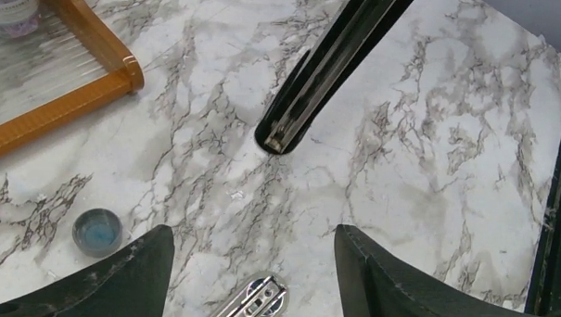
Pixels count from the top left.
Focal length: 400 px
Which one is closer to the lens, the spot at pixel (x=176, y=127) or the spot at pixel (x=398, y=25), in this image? the spot at pixel (x=176, y=127)
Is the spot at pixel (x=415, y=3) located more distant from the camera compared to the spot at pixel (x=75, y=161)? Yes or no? yes
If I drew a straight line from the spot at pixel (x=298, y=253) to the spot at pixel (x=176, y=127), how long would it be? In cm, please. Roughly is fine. ~15 cm
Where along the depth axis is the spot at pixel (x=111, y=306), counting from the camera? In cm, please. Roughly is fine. ~9 cm
